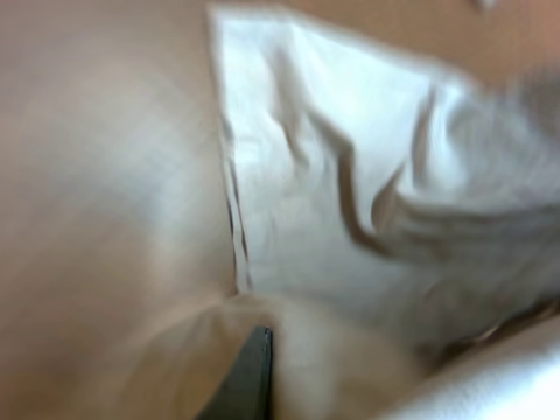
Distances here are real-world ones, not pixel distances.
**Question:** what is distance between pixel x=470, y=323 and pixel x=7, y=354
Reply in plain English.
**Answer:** Taking depth into account, pixel x=470, y=323 and pixel x=7, y=354 are 0.347 m apart.

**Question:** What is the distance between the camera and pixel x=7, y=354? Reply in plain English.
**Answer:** The distance between the lens and pixel x=7, y=354 is 0.236 m.

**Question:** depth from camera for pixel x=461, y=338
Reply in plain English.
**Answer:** In this image, the depth of pixel x=461, y=338 is roughly 0.319 m.

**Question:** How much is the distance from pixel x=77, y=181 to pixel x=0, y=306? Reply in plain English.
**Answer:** The distance from pixel x=77, y=181 to pixel x=0, y=306 is 0.092 m.

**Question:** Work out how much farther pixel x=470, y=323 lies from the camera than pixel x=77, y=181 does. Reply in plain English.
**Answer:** The depth of pixel x=470, y=323 exceeds that of pixel x=77, y=181 by 0.068 m.

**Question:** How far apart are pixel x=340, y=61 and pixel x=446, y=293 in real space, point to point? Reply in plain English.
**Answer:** The actual distance between pixel x=340, y=61 and pixel x=446, y=293 is close to 0.222 m.

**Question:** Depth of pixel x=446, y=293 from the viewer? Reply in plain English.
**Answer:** The estimated depth of pixel x=446, y=293 from the camera is 0.330 m.

